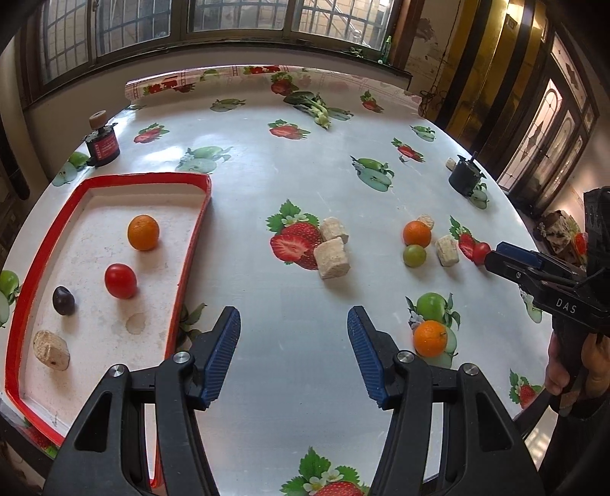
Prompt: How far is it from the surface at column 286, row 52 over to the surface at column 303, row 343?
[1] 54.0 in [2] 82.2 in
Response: 1

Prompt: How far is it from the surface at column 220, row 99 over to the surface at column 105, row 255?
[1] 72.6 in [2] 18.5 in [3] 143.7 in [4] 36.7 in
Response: 2

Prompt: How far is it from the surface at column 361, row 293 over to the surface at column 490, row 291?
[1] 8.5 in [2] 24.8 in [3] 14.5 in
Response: 1

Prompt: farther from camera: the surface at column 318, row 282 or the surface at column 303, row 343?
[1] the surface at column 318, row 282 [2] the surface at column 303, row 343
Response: 1

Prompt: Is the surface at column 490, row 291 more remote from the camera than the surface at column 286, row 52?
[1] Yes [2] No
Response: 2

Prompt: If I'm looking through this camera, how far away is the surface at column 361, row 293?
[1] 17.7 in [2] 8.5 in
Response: 2

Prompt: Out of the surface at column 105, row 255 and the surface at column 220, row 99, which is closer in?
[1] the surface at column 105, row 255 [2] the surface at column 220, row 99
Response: 1

